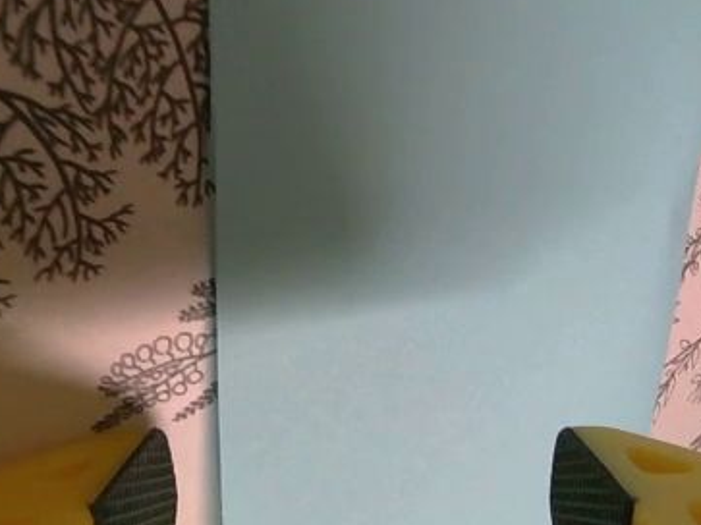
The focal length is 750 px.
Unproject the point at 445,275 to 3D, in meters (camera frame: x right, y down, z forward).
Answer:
(0.014, 0.002, 0.114)

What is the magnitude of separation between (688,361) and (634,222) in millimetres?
61

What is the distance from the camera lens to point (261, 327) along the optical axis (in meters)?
0.098

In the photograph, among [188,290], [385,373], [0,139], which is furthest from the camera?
[385,373]

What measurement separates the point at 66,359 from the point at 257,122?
0.033 meters

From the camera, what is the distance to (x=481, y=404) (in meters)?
0.138

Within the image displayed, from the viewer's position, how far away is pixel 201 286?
0.293ft

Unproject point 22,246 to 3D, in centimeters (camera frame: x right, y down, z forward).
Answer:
(-3.2, -0.2, 7.4)

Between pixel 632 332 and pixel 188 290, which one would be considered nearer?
pixel 188 290

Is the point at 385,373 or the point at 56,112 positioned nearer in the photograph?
the point at 56,112

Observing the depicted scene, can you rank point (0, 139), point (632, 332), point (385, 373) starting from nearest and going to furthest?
point (0, 139) < point (385, 373) < point (632, 332)

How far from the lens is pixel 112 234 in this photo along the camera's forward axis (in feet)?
0.261

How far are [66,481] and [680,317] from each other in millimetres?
138

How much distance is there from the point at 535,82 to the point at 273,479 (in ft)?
0.228

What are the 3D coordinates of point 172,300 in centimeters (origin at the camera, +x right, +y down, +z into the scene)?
(-2.1, 0.4, 8.8)

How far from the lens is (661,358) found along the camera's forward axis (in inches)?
6.84

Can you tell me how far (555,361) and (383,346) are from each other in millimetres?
47

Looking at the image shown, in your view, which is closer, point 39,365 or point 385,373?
point 39,365

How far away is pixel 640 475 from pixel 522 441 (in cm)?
7.8

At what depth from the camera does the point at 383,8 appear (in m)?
0.085

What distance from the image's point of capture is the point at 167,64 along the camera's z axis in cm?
7.3

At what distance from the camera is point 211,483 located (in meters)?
0.107

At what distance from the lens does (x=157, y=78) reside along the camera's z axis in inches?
2.90
